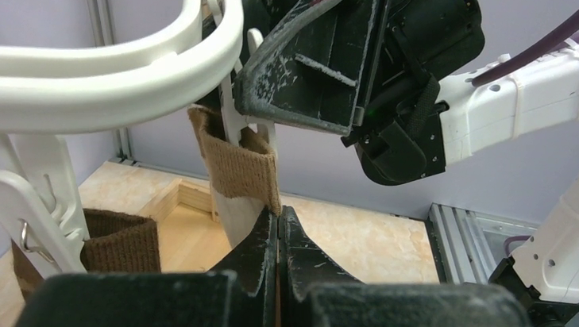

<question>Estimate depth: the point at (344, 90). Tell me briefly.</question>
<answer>It's about 158 mm away.</answer>
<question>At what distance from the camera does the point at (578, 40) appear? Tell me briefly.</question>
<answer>The depth is 275 mm.</answer>
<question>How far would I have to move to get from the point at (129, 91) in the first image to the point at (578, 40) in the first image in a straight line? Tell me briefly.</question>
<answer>The distance is about 339 mm.</answer>
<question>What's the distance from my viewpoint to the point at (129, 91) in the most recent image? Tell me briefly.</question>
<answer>About 75 mm.</answer>
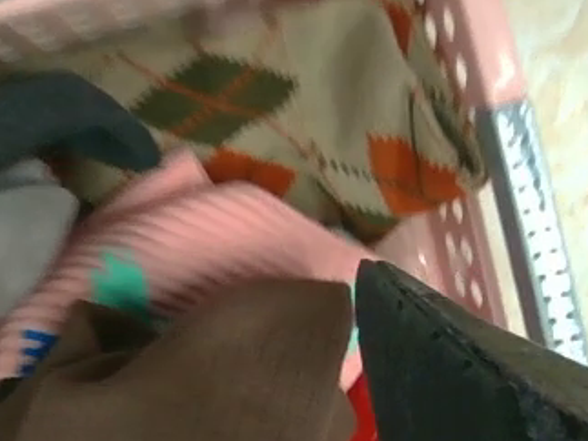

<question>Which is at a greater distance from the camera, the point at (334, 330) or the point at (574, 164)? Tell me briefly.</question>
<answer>The point at (574, 164), I'd say.</answer>
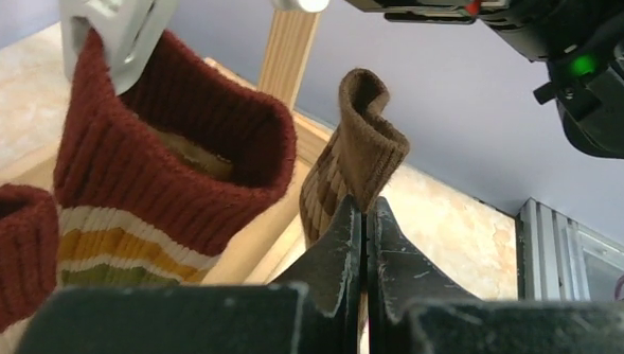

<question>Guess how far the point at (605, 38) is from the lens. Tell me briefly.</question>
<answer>I'd say 222 mm.</answer>
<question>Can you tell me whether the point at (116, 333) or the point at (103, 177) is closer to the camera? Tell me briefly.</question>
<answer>The nearer one is the point at (116, 333).</answer>
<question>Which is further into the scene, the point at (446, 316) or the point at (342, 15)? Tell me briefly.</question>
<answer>The point at (342, 15).</answer>
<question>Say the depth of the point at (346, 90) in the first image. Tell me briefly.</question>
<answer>Roughly 158 mm from the viewpoint.</answer>
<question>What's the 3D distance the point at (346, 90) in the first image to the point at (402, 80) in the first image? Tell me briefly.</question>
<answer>Just about 113 mm.</answer>
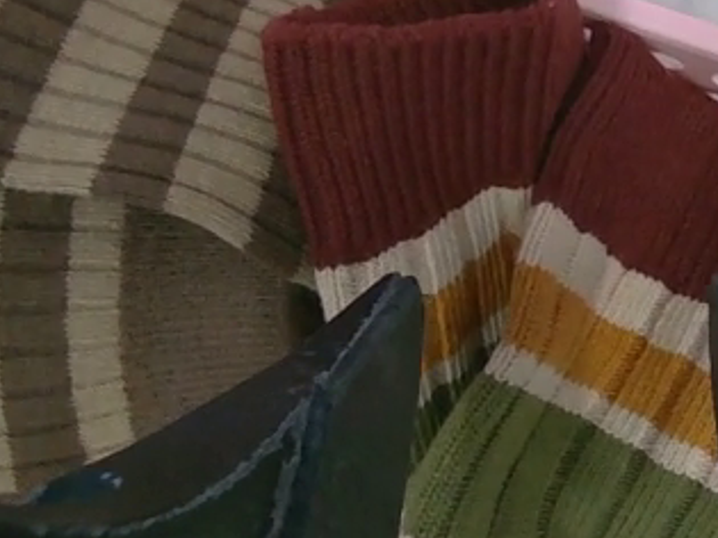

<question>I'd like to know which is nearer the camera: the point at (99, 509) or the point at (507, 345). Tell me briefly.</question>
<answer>The point at (99, 509) is in front.</answer>
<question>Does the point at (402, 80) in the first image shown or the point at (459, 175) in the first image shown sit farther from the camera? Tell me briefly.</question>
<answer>The point at (459, 175) in the first image shown is the more distant one.</answer>
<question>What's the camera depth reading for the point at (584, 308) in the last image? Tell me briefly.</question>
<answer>Its depth is about 179 mm.</answer>
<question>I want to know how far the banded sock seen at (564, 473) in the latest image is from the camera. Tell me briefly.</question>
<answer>About 186 mm.</answer>
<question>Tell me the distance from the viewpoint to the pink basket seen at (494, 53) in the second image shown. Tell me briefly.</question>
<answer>The pink basket seen at (494, 53) in the second image shown sits about 228 mm away.</answer>
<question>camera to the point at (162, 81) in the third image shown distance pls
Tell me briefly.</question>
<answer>Somewhere near 125 mm.</answer>
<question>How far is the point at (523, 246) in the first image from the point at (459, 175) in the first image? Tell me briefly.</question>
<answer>Best guess: 324 mm.</answer>
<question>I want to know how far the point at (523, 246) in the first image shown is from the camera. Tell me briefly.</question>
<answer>Somewhere near 425 mm.</answer>
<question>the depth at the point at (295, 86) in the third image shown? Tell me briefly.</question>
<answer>Around 529 mm.</answer>
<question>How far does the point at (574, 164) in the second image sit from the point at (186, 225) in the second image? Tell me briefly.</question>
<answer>~157 mm</answer>
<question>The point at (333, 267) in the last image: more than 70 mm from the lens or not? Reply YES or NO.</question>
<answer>YES</answer>
